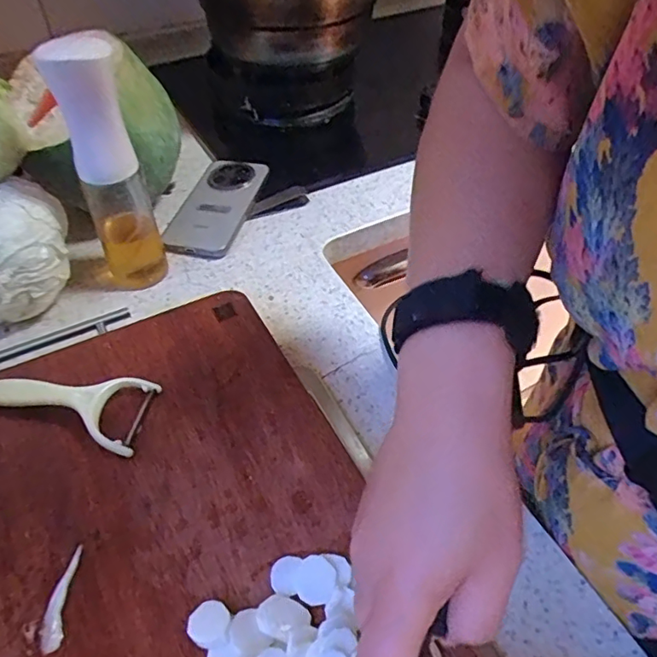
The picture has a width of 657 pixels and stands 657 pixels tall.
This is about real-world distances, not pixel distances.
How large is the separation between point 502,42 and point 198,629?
1.109 feet

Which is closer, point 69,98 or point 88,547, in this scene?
point 88,547

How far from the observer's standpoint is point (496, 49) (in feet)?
0.83

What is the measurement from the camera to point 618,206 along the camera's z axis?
0.23m

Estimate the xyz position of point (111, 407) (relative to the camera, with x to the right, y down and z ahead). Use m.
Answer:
(-0.160, 0.058, 0.402)

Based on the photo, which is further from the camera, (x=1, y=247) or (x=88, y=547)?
(x=1, y=247)

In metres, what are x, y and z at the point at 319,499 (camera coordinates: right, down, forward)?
(-0.006, 0.114, 0.363)

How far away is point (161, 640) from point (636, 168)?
336mm

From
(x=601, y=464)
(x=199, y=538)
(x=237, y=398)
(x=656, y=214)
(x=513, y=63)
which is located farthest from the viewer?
(x=237, y=398)

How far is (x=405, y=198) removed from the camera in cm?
65.6

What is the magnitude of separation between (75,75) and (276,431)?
297 millimetres

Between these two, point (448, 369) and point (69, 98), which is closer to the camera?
point (448, 369)

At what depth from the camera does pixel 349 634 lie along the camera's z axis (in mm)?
294

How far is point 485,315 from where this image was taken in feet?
0.80

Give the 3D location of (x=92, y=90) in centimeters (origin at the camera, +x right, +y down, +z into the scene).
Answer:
(-18.5, -18.6, 42.8)

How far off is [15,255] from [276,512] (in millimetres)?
295

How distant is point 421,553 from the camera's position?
0.704ft

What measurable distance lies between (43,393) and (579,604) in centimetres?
39.3

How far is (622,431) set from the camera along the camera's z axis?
30.4 cm

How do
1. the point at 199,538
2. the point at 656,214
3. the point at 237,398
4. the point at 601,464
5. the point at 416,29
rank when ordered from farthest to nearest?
the point at 416,29, the point at 237,398, the point at 199,538, the point at 601,464, the point at 656,214

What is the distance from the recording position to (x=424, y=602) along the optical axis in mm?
212

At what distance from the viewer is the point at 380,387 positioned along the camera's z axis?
470 millimetres

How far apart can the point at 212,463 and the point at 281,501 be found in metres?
0.06
